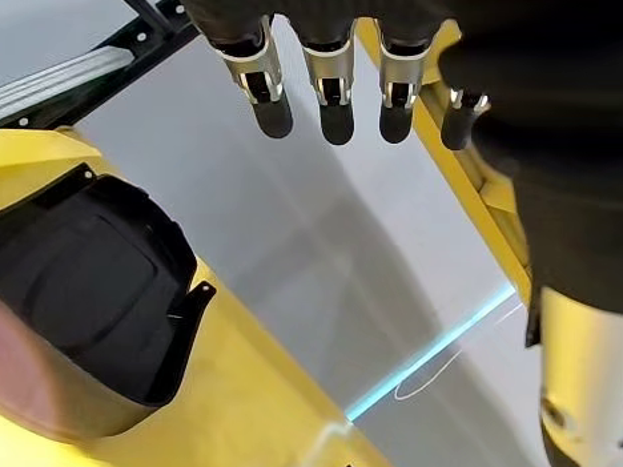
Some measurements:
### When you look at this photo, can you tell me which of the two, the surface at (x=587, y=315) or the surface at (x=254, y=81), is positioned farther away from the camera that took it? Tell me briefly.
The surface at (x=254, y=81) is further.

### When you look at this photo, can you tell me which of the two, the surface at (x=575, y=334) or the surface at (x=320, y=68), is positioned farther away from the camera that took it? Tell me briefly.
The surface at (x=320, y=68) is further.

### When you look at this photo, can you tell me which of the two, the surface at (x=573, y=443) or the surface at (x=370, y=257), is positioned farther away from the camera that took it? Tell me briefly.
The surface at (x=370, y=257) is further.

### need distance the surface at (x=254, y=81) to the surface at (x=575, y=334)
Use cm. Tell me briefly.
Around 12.7 centimetres, point to point.

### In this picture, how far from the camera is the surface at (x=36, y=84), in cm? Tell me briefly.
Close to 50.5 centimetres.

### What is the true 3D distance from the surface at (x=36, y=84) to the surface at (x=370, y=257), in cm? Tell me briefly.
That's roughly 67.4 centimetres.

